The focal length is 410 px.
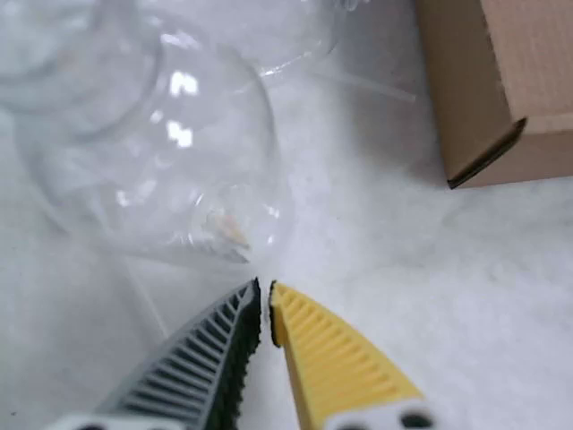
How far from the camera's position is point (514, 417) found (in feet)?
0.472

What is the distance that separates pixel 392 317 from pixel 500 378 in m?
0.043

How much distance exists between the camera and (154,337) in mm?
155

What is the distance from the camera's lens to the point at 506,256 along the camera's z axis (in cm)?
15.2

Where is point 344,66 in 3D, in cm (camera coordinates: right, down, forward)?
(2.6, -5.8, 16.2)

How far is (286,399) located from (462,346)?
6.7 centimetres

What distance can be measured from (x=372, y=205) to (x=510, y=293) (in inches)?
2.33

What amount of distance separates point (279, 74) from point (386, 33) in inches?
1.86

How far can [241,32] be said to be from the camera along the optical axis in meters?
0.162

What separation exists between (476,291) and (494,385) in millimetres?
33

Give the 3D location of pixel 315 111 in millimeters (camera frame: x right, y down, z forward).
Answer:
(14, -40, 160)

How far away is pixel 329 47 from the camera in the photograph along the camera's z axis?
0.162 meters

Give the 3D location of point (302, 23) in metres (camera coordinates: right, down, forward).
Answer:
(0.009, -0.074, 0.160)

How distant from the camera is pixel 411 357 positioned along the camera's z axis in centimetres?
14.8

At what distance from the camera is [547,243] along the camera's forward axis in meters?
0.152

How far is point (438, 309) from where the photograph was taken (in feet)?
0.492

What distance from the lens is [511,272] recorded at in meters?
0.151
